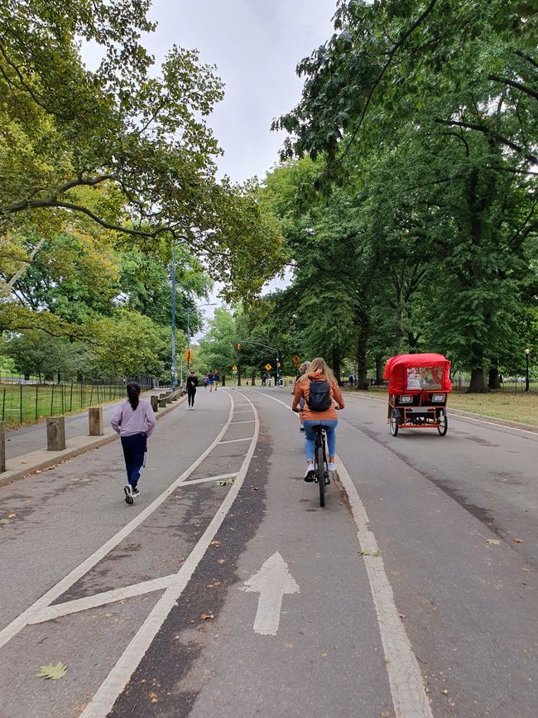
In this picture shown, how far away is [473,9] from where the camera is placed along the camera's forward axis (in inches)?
309

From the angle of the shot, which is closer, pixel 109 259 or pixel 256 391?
pixel 109 259

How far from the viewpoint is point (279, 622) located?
3.42 metres

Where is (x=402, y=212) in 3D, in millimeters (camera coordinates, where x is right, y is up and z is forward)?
(8362, 9165, 30141)

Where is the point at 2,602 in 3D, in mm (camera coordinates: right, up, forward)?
(-2116, -1935, 3832)

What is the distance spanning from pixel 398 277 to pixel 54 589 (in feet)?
119

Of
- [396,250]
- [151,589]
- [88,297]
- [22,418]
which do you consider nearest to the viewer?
[151,589]

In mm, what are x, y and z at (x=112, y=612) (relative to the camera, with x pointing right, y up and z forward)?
(-1171, -1900, 3615)

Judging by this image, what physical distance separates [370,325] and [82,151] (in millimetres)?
32348

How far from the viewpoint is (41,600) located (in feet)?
12.6

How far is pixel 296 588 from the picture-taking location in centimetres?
394

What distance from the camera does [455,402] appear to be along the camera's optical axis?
24516 millimetres

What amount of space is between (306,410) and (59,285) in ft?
133

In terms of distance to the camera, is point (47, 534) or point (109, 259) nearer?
point (47, 534)

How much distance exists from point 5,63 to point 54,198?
4.71 metres

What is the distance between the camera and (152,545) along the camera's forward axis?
5062mm

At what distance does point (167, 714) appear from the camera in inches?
98.1

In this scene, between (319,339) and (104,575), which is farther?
(319,339)

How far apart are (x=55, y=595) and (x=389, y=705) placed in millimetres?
2767

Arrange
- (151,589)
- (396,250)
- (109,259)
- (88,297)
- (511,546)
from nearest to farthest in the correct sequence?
(151,589) < (511,546) < (109,259) < (396,250) < (88,297)

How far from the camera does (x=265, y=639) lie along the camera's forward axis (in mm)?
3182

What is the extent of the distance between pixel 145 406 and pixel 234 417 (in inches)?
513

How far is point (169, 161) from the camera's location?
1243 cm
